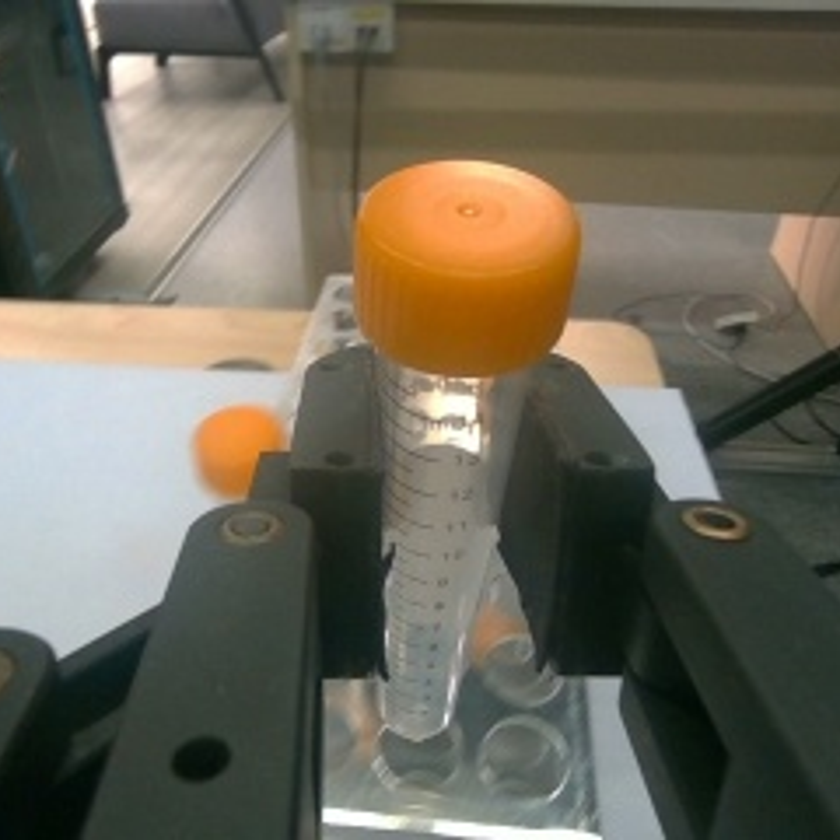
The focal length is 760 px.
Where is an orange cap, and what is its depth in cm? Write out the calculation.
Position in the image: (463, 229)
Edge pixels: (354, 259), (573, 277)
Size in the image = √((573 - 354)² + (277 - 259)²) = 220 px
Actual size ≈ 2.1 cm
Depth = focal length × actual size / size in the image = 760 × 2.1 / 220 = 7.3 cm
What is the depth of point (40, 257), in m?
1.66
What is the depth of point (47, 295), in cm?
170.8
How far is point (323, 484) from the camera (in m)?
0.08
